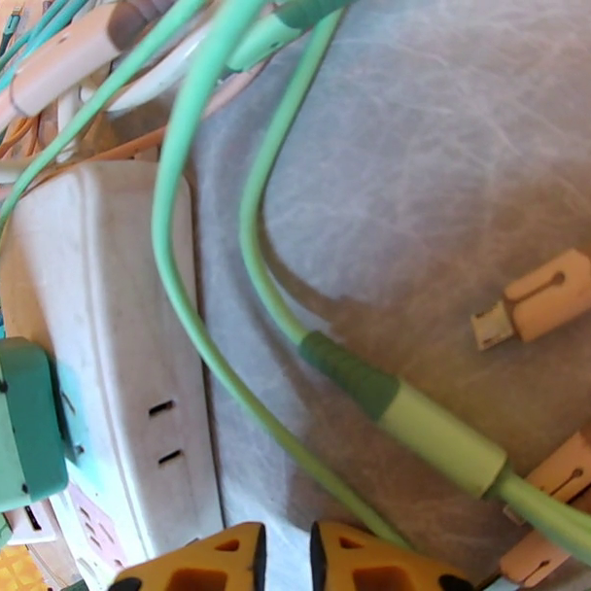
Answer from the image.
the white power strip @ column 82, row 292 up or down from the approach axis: Up
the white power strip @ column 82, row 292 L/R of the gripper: Left
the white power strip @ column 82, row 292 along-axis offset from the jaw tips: 0.4 inches
